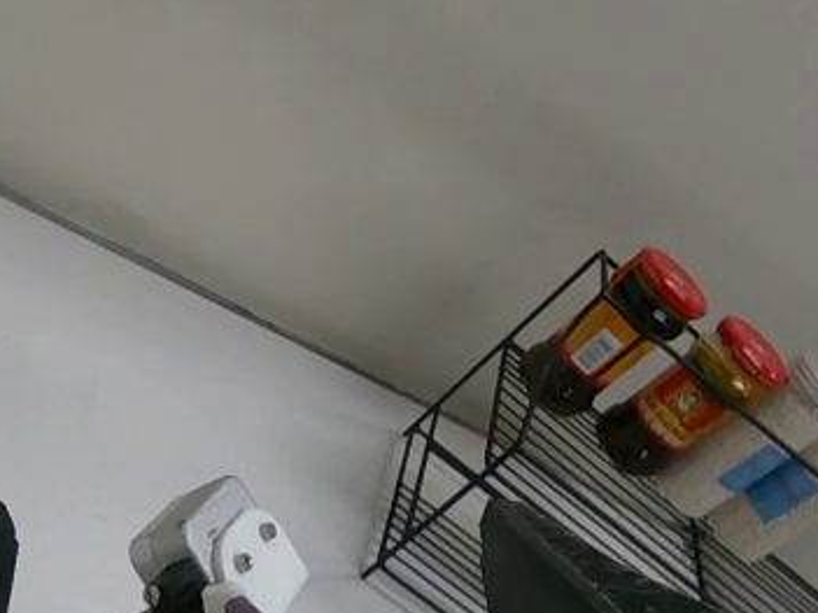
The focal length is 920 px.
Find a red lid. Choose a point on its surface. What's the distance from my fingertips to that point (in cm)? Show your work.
Where the fingertips would meet: pixel (245, 518), depth: about 14.9 cm
Red lid: pixel (744, 341), depth: about 66.3 cm
Ahead = object depth - fingertip depth = 66.3 - 14.9 = 51.4 cm
Right of the fingertips: about 34.4 cm
Down from the fingertips: about -7.3 cm
Straight-line distance = sqrt(ahead^2 + right^2 + down^2) = sqrt(51.4^2 + 34.4^2 + (-7.3)^2) = 62.3 cm
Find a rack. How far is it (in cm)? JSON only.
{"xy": [537, 458], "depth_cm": 67.0}
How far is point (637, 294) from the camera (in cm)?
64.9
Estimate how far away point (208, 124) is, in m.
0.715
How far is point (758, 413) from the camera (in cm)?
68.2
